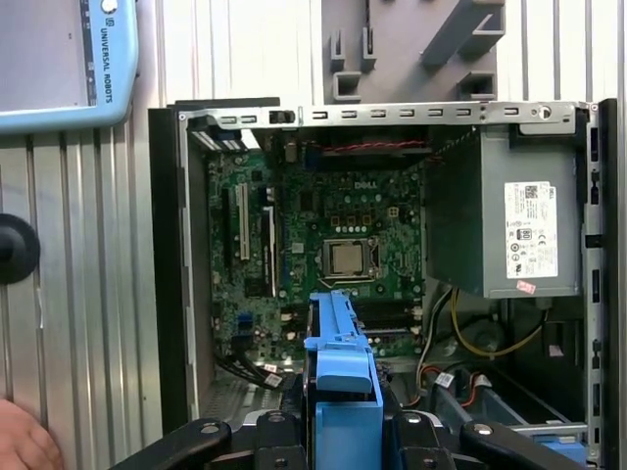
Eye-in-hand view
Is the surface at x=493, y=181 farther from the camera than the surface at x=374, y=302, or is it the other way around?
The surface at x=374, y=302.
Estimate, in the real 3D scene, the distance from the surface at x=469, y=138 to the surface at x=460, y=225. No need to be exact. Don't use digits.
Eight centimetres.
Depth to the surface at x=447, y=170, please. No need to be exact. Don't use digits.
Thirty-eight centimetres.
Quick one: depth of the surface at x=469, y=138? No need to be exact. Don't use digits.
Thirty-three centimetres.
